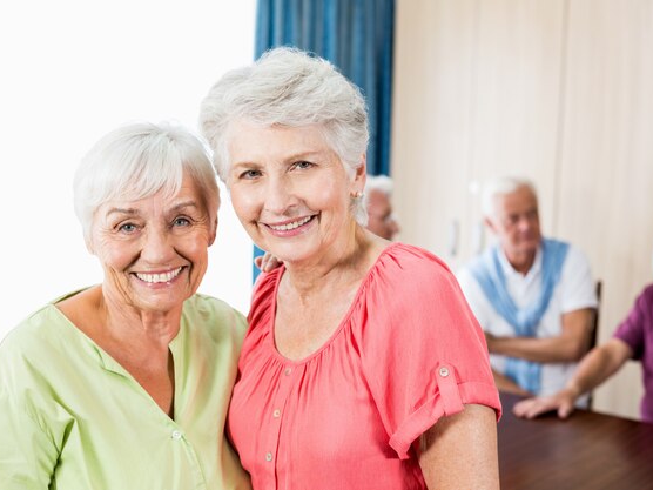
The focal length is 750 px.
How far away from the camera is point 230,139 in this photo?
51.0 inches

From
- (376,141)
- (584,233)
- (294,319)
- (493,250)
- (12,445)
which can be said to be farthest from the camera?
(376,141)

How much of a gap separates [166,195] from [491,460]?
68 centimetres

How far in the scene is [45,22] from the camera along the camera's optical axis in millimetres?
2820

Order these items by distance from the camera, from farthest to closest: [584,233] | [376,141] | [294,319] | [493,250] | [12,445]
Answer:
[376,141], [584,233], [493,250], [294,319], [12,445]

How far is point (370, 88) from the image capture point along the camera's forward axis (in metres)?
4.33

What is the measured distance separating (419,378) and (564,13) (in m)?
3.13

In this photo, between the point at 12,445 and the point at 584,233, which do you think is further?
the point at 584,233

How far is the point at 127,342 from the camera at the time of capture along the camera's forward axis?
137 cm

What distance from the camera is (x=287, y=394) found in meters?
1.31

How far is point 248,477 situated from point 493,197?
6.40ft

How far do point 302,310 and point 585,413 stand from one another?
1.13 metres

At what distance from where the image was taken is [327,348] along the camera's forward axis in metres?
1.30

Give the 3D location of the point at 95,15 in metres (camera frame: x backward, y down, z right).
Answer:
(-3.00, -0.91, -0.92)

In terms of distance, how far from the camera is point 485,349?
1.21 meters

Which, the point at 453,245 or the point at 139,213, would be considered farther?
the point at 453,245

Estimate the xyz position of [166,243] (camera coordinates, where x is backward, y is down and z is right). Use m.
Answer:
(-1.30, 0.00, -0.28)

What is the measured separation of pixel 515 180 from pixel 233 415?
1.97m

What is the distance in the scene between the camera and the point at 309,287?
1.42 metres

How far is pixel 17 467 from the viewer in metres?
1.13

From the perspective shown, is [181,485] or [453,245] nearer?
[181,485]

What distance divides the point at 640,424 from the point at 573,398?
19 centimetres

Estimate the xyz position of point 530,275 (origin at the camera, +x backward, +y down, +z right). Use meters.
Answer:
(-2.94, 0.12, 0.79)
